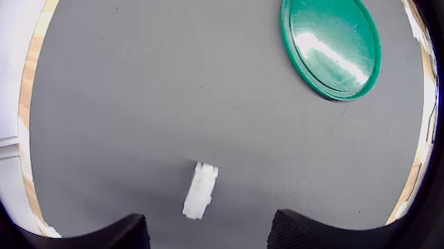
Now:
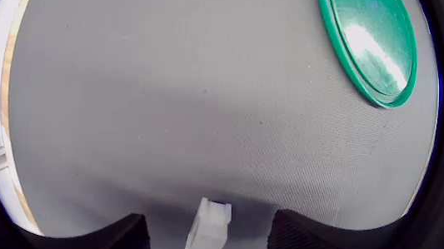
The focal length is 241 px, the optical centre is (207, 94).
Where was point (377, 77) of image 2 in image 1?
[329, 77]
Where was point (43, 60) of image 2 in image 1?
[75, 64]
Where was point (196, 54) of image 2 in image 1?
[194, 64]
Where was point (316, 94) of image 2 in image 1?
[276, 90]
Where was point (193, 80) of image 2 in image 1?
[192, 80]
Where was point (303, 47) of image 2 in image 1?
[266, 59]
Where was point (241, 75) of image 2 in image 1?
[224, 77]
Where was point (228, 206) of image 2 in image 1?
[216, 168]
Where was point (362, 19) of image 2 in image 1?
[317, 35]
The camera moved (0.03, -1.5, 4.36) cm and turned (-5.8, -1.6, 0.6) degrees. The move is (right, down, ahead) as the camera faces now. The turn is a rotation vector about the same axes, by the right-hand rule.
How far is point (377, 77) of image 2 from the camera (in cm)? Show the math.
Match in image 1: (329, 77)
Lens distortion: too large to triangulate
Depth ≈ 7.1 cm
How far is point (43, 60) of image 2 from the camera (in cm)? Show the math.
Match in image 1: (75, 64)
Lens distortion: too large to triangulate
Depth ≈ 8.8 cm
